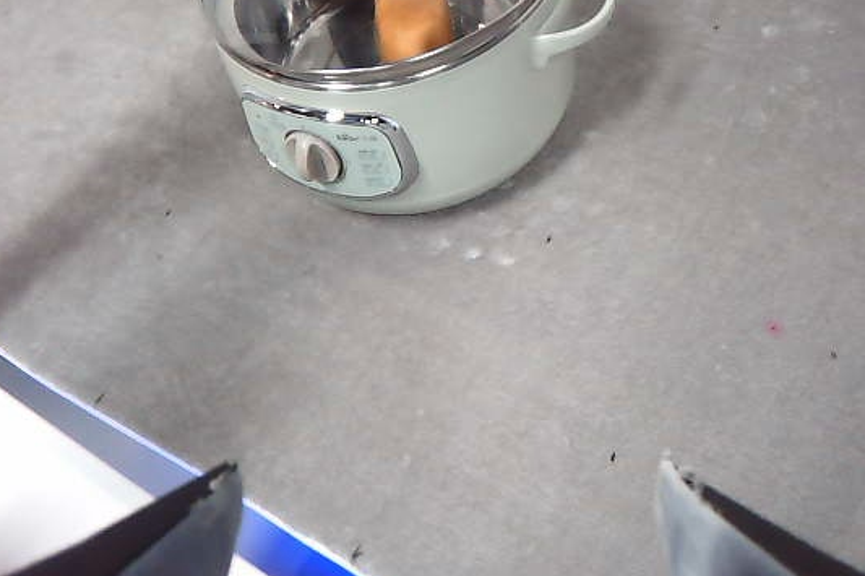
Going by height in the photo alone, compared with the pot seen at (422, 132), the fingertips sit lower.
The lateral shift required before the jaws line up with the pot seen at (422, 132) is 2 cm to the left.
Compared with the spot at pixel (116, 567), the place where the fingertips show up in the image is higher.
